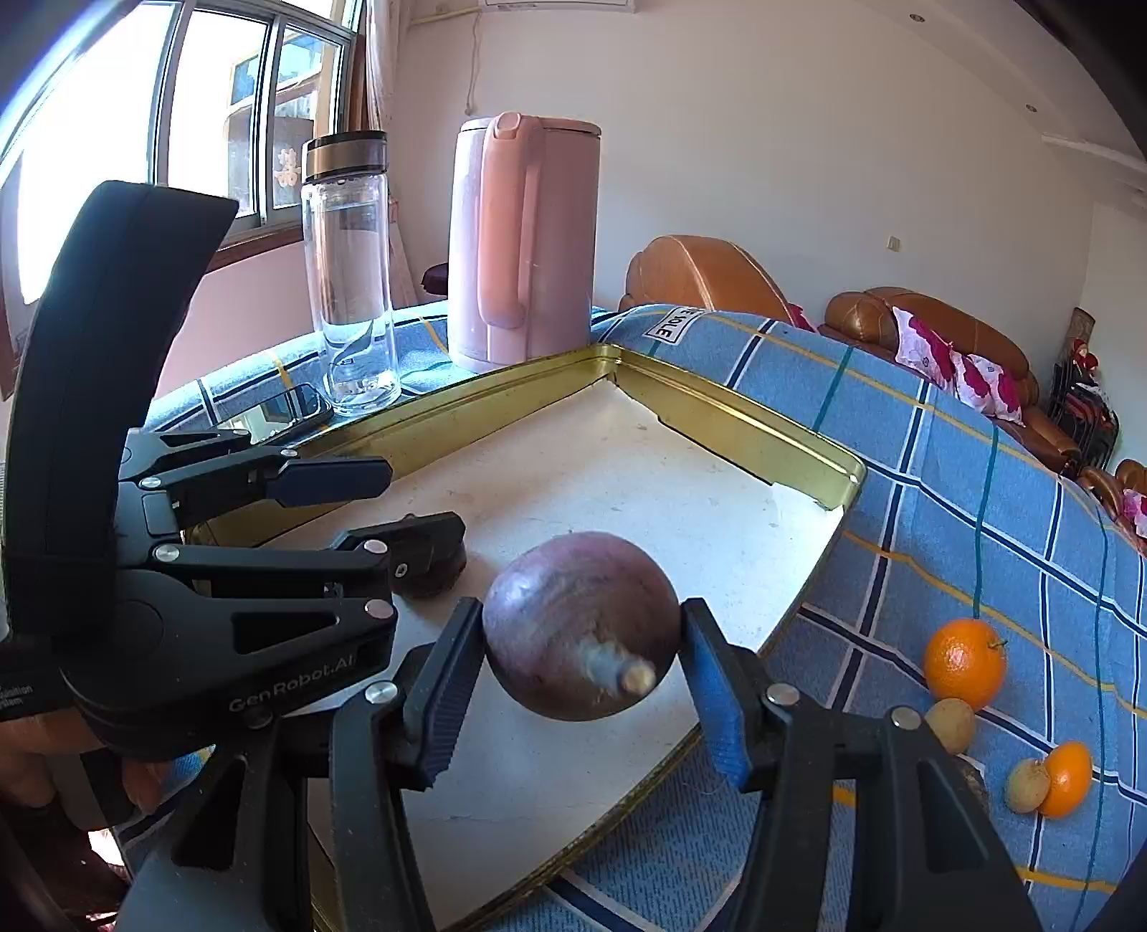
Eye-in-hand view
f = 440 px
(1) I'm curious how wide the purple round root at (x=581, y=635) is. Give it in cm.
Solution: Looks like 4.8 centimeters.
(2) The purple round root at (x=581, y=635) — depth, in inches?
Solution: That's 3.5 inches.
